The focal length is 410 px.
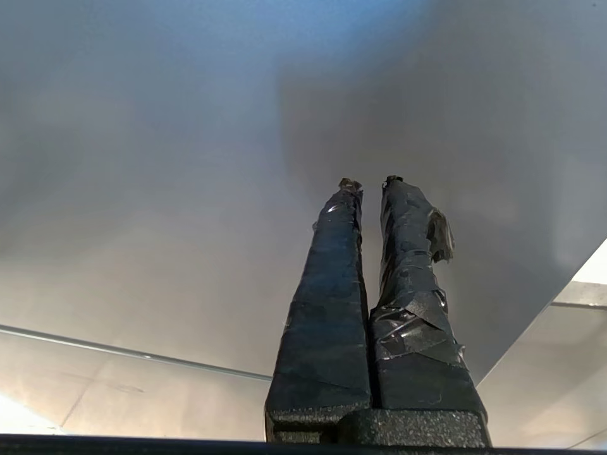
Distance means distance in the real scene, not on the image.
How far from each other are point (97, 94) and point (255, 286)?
0.127m

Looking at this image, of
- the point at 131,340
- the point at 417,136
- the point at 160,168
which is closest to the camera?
the point at 417,136

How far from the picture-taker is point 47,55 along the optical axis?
14.8 cm

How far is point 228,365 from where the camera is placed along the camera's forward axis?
33.6 cm

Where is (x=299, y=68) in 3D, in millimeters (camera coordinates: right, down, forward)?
(-1, -52, 135)

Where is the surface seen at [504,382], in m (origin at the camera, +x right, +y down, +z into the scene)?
(0.287, 0.222, 0.572)

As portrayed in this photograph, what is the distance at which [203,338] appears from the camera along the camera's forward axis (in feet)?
0.996

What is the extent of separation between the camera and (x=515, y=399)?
61.1 centimetres

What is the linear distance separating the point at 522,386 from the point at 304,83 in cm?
60.9

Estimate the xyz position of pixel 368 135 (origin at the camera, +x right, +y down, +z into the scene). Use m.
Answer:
(0.024, -0.033, 0.149)

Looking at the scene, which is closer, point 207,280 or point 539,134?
point 539,134

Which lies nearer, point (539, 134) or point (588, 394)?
point (539, 134)

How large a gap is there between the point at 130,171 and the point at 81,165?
0.076 feet

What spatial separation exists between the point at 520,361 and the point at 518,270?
1.325ft

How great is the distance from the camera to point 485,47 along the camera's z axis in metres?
0.120

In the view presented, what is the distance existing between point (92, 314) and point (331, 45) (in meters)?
0.270

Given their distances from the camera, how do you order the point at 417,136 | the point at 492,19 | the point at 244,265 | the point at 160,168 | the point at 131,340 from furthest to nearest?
1. the point at 131,340
2. the point at 244,265
3. the point at 160,168
4. the point at 417,136
5. the point at 492,19

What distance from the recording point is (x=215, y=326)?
0.285 meters

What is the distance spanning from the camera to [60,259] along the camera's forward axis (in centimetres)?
25.4

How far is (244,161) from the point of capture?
16.9 centimetres

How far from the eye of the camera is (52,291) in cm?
28.8

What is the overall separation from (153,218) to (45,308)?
16.9 cm

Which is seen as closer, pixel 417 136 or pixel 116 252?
pixel 417 136
